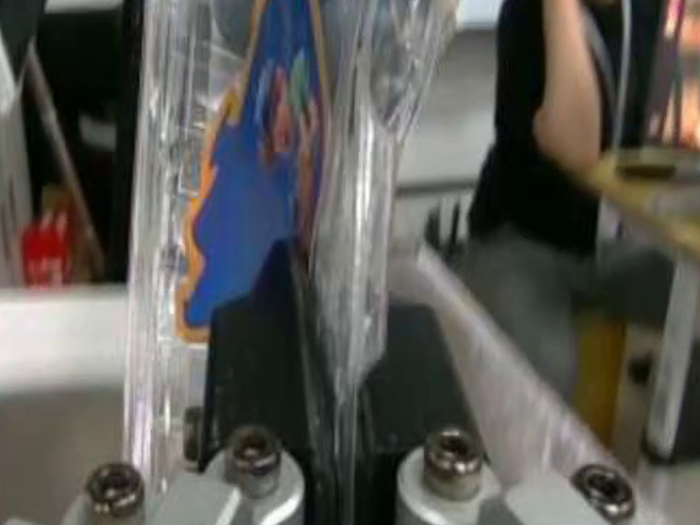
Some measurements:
Which one's nearer, the point at (227, 123) or the point at (253, 317)?

the point at (253, 317)

Which is the closer of the two, the point at (573, 114) or the point at (462, 493)?

the point at (462, 493)

Next, the distance between the point at (462, 493) and the point at (573, 114). Give it in cm.

approximately 142.2 centimetres

Depth check: is the point at (326, 295) in front of the point at (514, 155) from the camera's point of view?

yes

How far does the point at (327, 295) lie from the point of view of this shot in cm?

approximately 11.8 centimetres

what is distance between the point at (514, 155) and the point at (326, 295)
Give it in cm.

approximately 150.3 centimetres

Estimate how far the point at (327, 295) lies from the point at (253, 317) in the physical scene. Give it in cm.

approximately 1.3 centimetres

